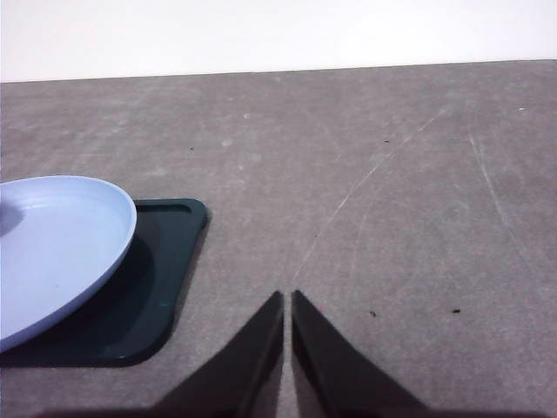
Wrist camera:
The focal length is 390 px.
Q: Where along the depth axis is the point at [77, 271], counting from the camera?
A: 28.5 cm
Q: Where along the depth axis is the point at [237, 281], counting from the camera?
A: 28.0 cm
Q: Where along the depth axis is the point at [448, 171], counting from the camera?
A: 38.7 cm
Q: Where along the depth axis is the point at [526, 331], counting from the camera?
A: 23.6 cm
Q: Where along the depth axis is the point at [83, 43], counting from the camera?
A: 65.6 cm
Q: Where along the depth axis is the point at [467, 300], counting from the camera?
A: 25.7 cm
